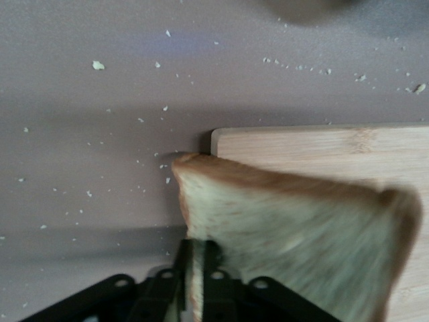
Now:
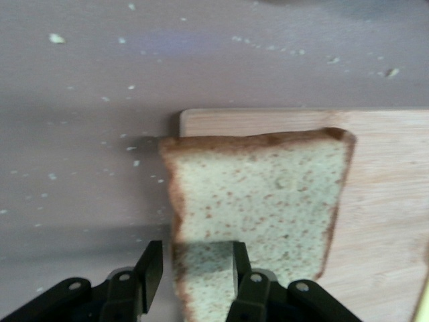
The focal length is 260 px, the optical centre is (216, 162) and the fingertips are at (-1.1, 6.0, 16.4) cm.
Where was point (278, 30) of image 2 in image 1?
[307, 50]
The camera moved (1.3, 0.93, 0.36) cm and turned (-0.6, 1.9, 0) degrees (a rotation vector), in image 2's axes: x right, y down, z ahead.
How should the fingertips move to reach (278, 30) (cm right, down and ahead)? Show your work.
Match in image 1: (307, 50)
Lens distortion: small
Without the rotation = (307, 50) rotated by (0.6, -1.9, 0) degrees = (298, 48)
Shift in x = 298 − 278 = 20 px
Pixels from centre = 298 − 216 = 82 px
Depth = (focal length × move right − pixels from centre × move ahead) / shift = (260 × 1.3 − 82 × 0.36) / 20 = (338 − 29.52) / 20 = 308.48 / 20 = 15.4 cm
Right of the camera = (x − centre x) × depth / focal length = (278 − 216) × 15.4 / 260 = 3.7 cm
Down from the camera = (y − centre y) × depth / focal length = (30 − 162) × 15.4 / 260 = -7.8 cm
From the fingertips = (right, down, depth) − fingertips = (3.7, -7.8, 15.4) − (-1.1, 6.0, 16.4) = (4.8, -13.8, -1.0) cm
Between the fingers? no
